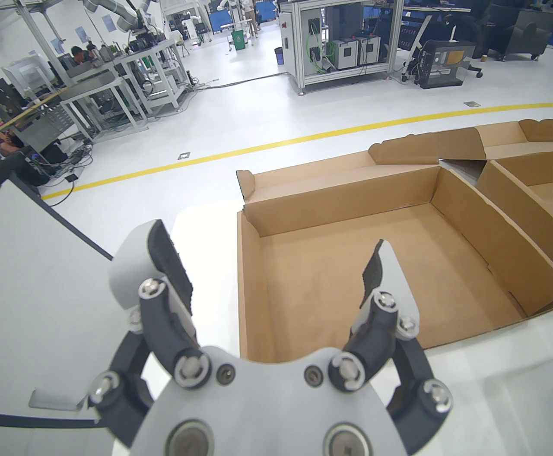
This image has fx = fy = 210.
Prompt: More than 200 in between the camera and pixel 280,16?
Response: Nope.

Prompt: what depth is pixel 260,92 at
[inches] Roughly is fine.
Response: Approx. 124 in.

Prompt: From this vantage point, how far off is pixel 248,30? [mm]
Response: Approx. 5042 mm.

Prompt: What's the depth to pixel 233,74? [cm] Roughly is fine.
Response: Approx. 399 cm.

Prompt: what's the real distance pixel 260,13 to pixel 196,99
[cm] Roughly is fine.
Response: Approx. 380 cm.

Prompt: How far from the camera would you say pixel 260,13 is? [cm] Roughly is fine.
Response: Approx. 498 cm.

